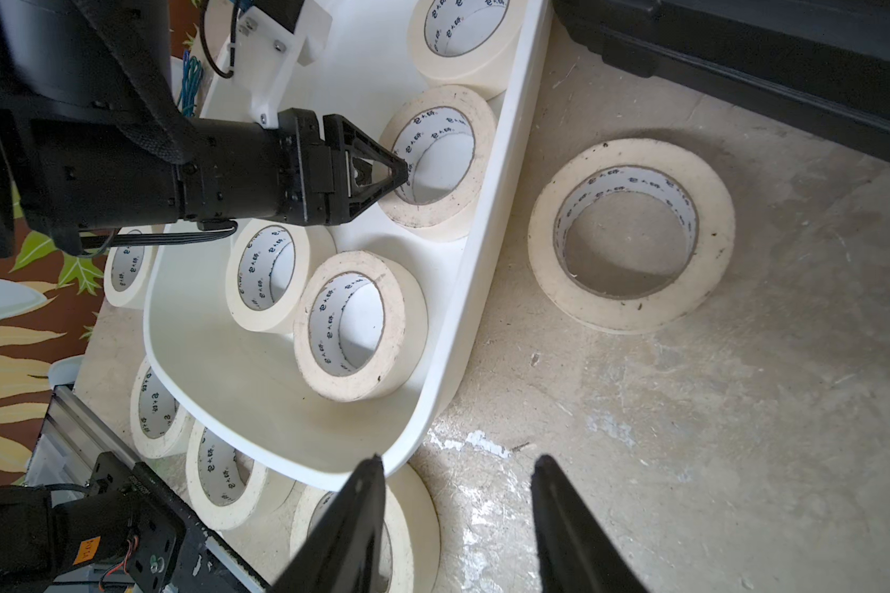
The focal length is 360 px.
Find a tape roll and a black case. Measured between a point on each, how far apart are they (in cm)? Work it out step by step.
Tape roll: at (648, 166), depth ≈ 22.2 cm
Black case: at (829, 43), depth ≈ 16.6 cm
Gap across the image ≈ 6.6 cm
Depth gap = 22.2 − 16.6 = 5.6 cm
Total distance = √(gap across the image² + depth gap²) = √(6.6² + 5.6²) = 8.7 cm
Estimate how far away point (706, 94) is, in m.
0.249
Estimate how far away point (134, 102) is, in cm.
15.7
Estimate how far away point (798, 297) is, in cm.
20.7
